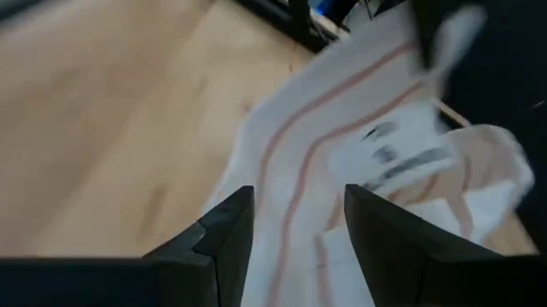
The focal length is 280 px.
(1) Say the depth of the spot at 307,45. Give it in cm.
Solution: ~43.9 cm
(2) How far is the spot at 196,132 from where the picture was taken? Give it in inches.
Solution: ~8.9 in
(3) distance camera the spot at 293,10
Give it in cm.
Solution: ~41.3 cm
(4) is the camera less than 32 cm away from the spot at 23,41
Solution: yes
